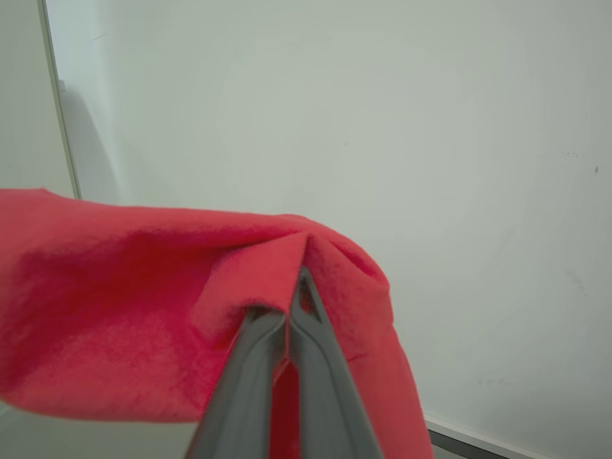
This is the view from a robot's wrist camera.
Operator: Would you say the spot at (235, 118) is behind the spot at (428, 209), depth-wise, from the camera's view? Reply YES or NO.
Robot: YES.
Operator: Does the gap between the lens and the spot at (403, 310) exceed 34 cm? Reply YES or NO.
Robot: YES.
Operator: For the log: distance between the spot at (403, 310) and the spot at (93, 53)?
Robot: Around 104.5 cm, point to point.
